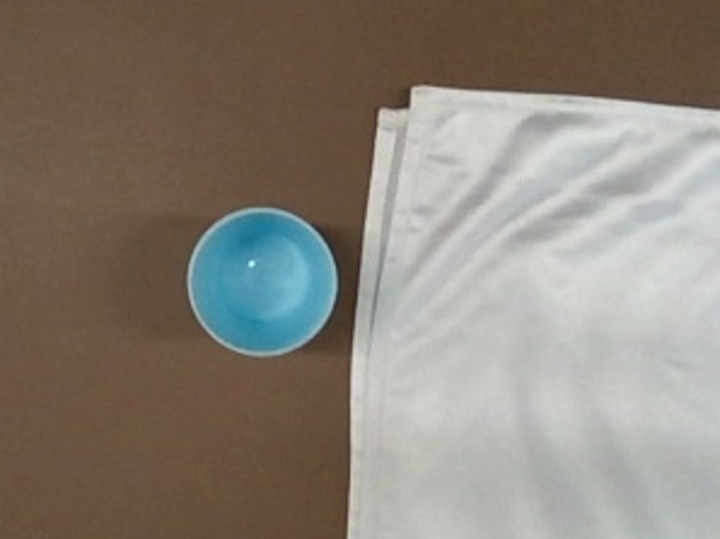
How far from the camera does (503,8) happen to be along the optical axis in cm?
57.4

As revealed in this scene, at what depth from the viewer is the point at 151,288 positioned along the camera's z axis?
56.0cm

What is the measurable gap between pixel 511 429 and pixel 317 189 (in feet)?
0.611

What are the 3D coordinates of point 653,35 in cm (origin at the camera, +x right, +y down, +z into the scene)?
(17.7, -14.3, 58.0)

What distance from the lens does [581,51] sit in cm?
57.7

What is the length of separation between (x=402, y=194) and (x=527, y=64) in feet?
0.361

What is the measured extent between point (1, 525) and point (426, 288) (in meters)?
0.295

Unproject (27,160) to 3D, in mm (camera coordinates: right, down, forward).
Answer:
(-201, -66, 552)

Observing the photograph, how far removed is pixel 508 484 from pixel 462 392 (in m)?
0.063

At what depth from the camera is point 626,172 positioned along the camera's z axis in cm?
57.8

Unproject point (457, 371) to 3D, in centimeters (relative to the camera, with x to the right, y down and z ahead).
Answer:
(5.8, 6.1, 57.3)

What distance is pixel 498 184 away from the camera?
0.571 metres

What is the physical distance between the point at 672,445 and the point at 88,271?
1.216 ft

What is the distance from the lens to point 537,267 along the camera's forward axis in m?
0.576

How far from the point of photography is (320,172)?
22.32 inches

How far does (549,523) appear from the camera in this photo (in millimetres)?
579

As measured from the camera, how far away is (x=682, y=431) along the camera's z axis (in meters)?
0.585

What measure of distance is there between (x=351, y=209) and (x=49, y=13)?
8.58 inches
